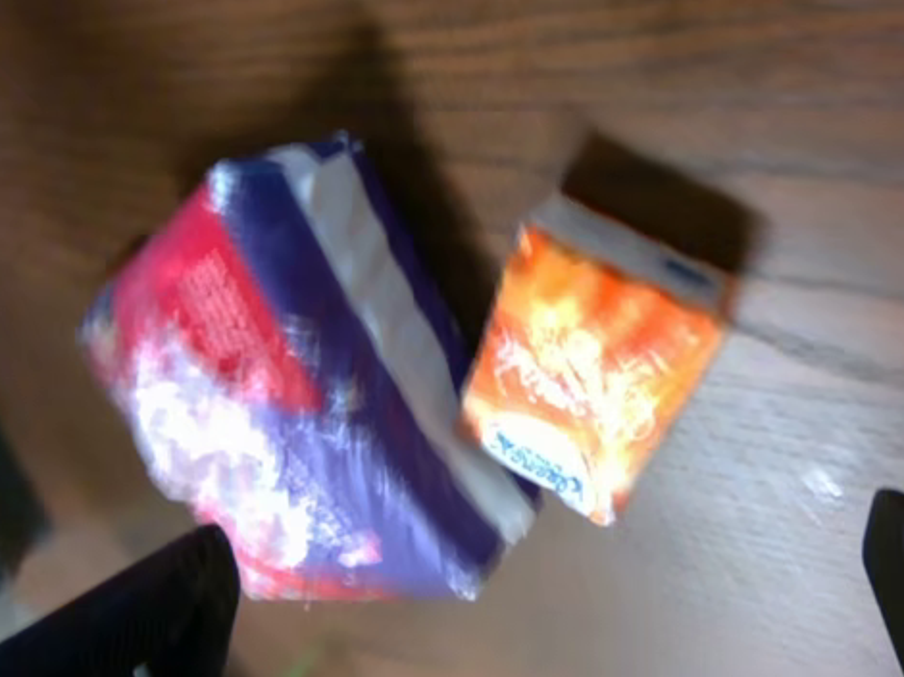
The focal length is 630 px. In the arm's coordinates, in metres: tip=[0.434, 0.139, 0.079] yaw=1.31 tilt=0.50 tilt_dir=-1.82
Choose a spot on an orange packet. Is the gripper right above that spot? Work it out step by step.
Orange packet: pixel (606, 327)
Spot straight below the gripper: (646, 403)
Gap right in the image ≈ -0.010 m
Gap up in the image ≈ 0.015 m
Image right, in the arm's axes = (cos(yaw), sin(yaw)) = (cos(1.31), sin(1.31)) = (0.258, 0.966)
Image up, in the arm's axes = (-sin(yaw), cos(yaw)) = (-0.966, 0.258)
Move = gap right × image right + gap up × image up = -0.010 × (0.258, 0.966) + 0.015 × (-0.966, 0.258) = (-0.017, -0.006) m
Target = tip + move = (0.434, 0.139) + (-0.017, -0.006) = (0.417, 0.133) m
Distance to move = √((-0.017)² + (-0.006)²) = 0.018 m
Lined up (within 0.02 m)? 0.018 < 0.02, so yes
